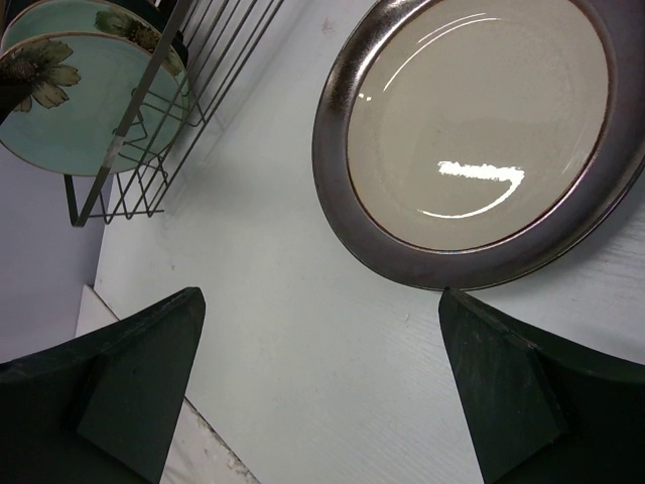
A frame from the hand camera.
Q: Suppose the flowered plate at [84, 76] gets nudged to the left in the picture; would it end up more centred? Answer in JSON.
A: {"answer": "no"}
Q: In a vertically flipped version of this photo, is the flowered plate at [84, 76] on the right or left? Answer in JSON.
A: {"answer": "left"}
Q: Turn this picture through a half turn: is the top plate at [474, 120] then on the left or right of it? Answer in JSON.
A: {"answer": "left"}
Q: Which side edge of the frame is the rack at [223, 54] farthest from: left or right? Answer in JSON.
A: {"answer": "right"}
